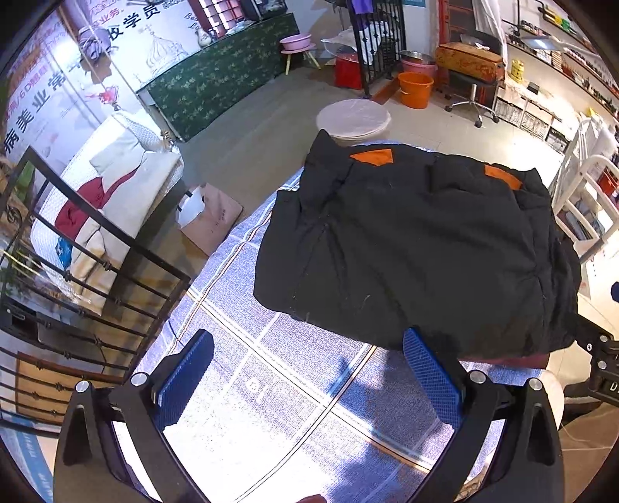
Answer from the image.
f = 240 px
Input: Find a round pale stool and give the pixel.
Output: <353, 118>
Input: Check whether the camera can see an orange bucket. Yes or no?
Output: yes
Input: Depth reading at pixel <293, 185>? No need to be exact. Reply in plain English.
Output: 51 cm or so.
